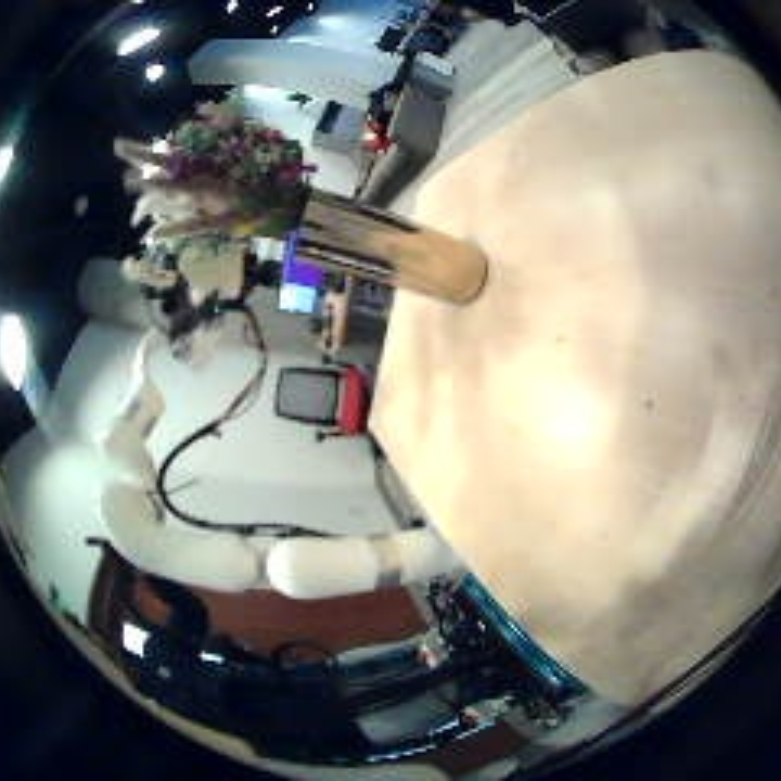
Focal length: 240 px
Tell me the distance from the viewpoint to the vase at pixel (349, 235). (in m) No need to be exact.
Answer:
About 0.28 m.
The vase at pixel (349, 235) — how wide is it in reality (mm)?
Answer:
About 88 mm.
